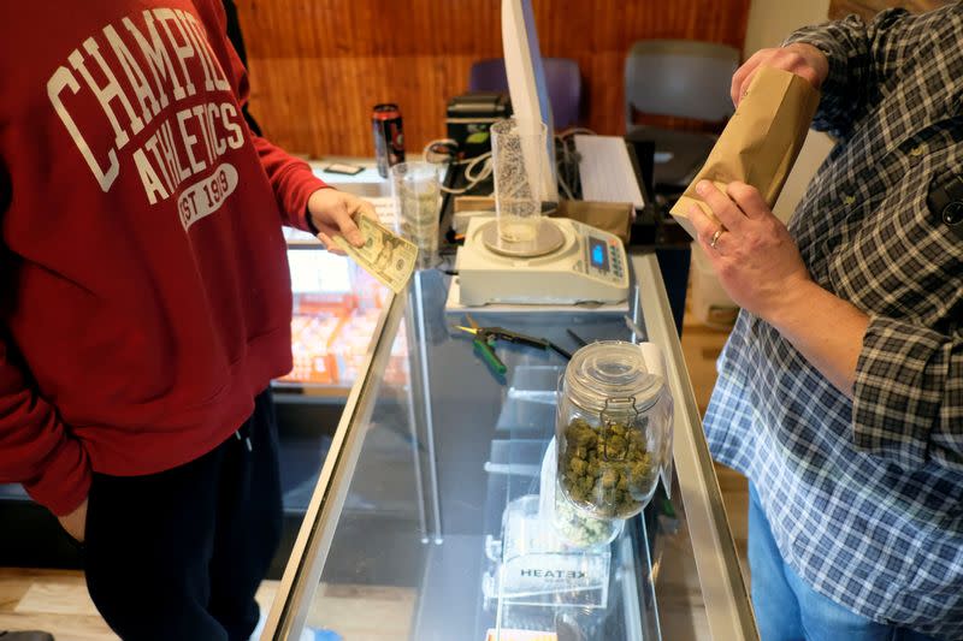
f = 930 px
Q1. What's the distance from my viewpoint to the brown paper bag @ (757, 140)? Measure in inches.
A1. Roughly 39.7 inches

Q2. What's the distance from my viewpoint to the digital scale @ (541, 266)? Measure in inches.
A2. Roughly 52.5 inches

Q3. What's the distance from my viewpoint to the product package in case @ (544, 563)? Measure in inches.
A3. Roughly 44.0 inches

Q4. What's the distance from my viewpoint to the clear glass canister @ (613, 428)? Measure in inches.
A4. Roughly 37.9 inches

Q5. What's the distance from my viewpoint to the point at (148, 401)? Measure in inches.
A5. Roughly 42.2 inches

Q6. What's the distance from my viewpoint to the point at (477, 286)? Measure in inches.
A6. Roughly 53.3 inches

